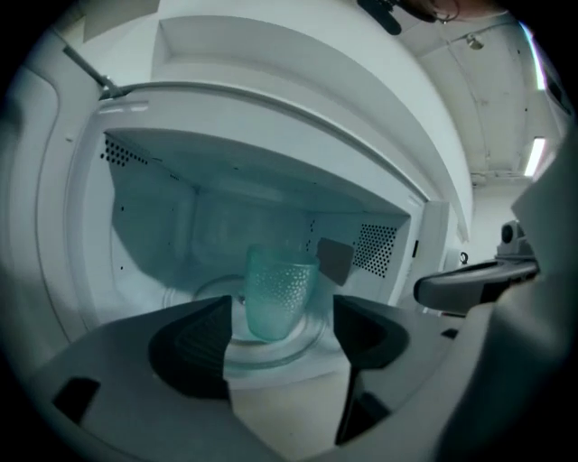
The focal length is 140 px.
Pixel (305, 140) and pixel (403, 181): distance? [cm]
11.1 cm.
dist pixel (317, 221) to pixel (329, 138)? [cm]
23.9 cm.
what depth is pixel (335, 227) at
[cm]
25.0 cm.
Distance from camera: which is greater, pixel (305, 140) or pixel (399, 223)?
Pixel (399, 223).
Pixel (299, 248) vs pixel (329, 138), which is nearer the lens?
Pixel (329, 138).
